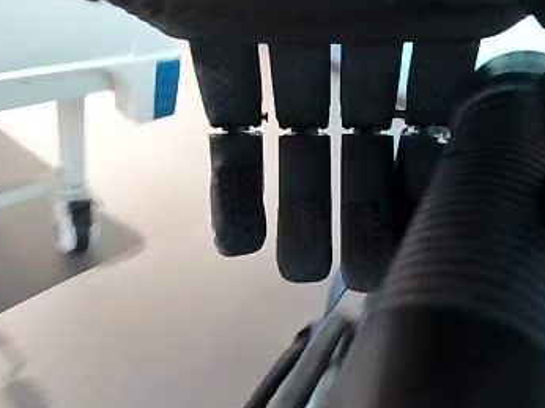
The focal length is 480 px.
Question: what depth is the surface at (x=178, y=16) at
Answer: ~2.9 in

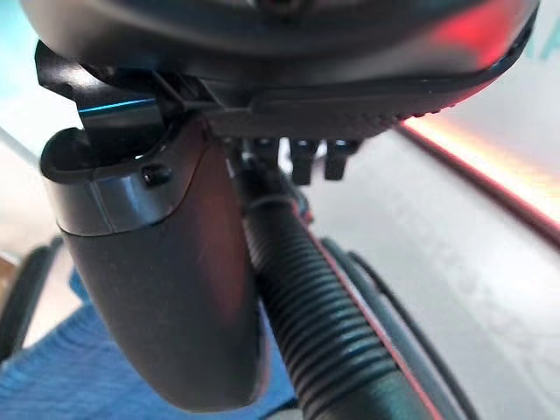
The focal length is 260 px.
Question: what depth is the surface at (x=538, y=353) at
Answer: ~21.2 in

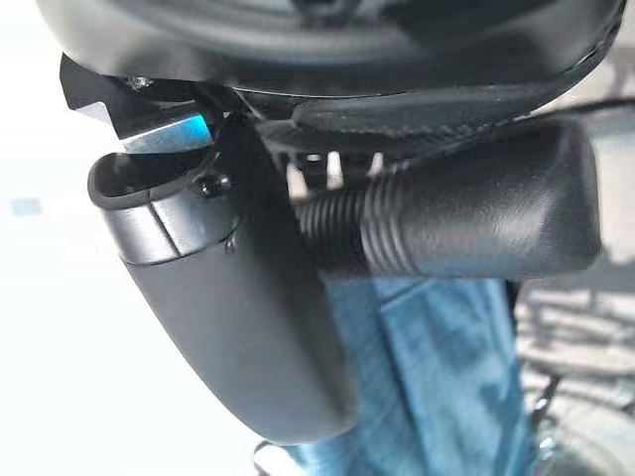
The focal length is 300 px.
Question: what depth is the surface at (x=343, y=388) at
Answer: ~3.7 in

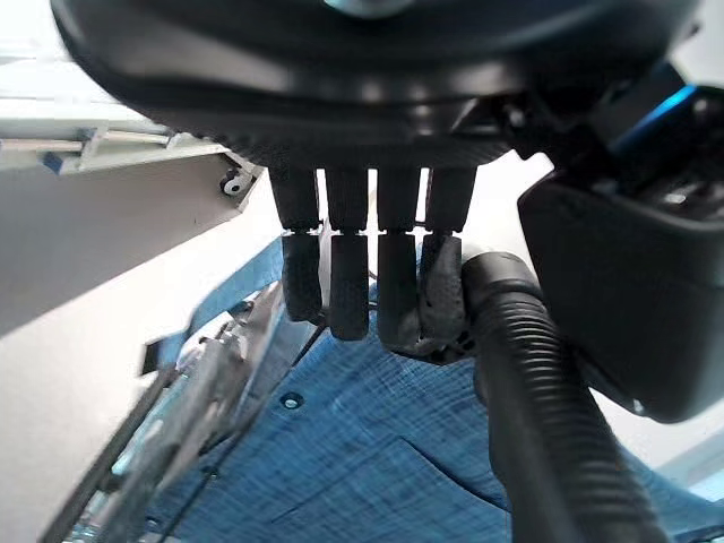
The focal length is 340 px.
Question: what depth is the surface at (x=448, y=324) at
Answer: ~4.1 in

